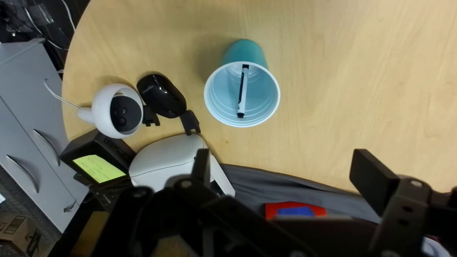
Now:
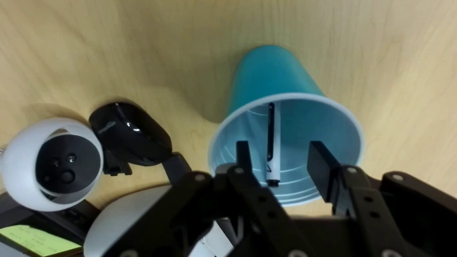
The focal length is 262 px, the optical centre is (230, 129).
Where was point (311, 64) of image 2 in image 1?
[271, 51]
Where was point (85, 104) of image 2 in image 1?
[133, 76]
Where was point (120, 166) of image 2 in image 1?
[153, 118]
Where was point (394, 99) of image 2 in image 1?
[326, 74]
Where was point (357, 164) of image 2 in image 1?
[278, 99]
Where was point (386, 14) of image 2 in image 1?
[311, 21]
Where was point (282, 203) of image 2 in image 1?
[244, 125]
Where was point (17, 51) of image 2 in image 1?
[97, 43]
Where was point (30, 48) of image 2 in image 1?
[105, 41]
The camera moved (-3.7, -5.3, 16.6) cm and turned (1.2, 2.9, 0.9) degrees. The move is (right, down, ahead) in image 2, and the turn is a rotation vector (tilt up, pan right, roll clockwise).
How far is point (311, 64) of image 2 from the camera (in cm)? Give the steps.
Same point in image 1: (271, 51)
Lens distortion: small
With the camera's turn undone = (271, 51) rotated by (-1.2, -2.9, -0.9) degrees = (256, 57)
Disparity in x = 256 - 311 = -55 px
Pixels from centre = 256 - 230 = 26 px
Depth = (focal length · move right - pixels from centre · move ahead) / disparity = (262 · (-3.7) - 26 · 16.6) / (-55) = (-969.4 - 431.6) / (-55) = -1401 / (-55) = 25.5 cm
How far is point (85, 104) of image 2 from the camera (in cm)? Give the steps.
Same point in image 1: (133, 76)
Lens distortion: small
With the camera's turn undone = (133, 76) rotated by (-1.2, -2.9, -0.9) degrees = (117, 82)
Disparity in x = 117 - 85 = 32 px
Pixels from centre = 117 - 230 = -113 px
Depth = (focal length · move right - pixels from centre · move ahead) / disparity = (262 · (-3.7) - (-113) · 16.6) / 32 = (-969.4 - (-1875.8)) / 32 = 906.4 / 32 = 28.3 cm
